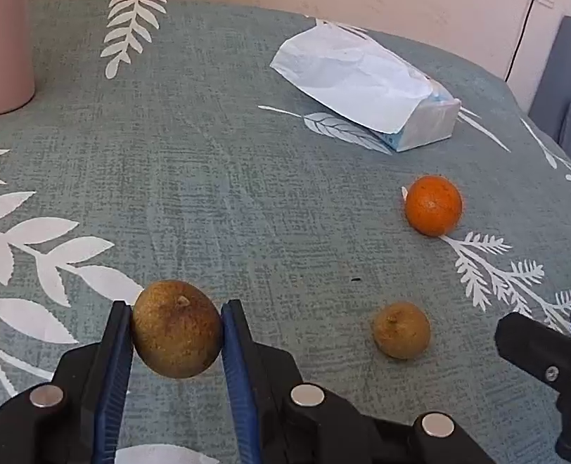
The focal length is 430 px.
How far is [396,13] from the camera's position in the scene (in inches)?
45.67

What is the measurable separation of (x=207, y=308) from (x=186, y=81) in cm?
28.4

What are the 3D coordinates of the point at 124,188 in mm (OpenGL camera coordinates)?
(-92, 25, -236)

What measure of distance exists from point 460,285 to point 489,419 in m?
0.088

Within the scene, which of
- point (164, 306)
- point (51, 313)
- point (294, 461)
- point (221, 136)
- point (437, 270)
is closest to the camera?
point (294, 461)

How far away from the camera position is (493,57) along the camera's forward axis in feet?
4.331

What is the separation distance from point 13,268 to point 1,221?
0.113ft

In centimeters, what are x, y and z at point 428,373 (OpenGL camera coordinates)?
(7.5, -7.0, -20.3)

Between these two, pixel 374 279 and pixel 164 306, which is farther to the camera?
pixel 374 279

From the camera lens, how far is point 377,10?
1.140 m

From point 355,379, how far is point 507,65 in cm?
155.2

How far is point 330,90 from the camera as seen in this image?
33.1 cm

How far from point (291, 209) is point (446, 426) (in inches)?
7.87

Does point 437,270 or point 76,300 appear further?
point 437,270

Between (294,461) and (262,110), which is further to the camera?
(262,110)

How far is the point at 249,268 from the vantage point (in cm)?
22.3

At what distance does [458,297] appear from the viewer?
0.809 ft

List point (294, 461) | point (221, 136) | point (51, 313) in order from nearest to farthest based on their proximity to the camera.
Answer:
point (294, 461) → point (51, 313) → point (221, 136)

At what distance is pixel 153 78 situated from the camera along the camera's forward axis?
13.45 inches

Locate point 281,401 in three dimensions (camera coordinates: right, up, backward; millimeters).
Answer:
(1, -33, -82)

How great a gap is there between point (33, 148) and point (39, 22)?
0.742 feet

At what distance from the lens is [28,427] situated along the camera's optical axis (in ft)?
0.196

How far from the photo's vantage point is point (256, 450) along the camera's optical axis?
0.233 ft
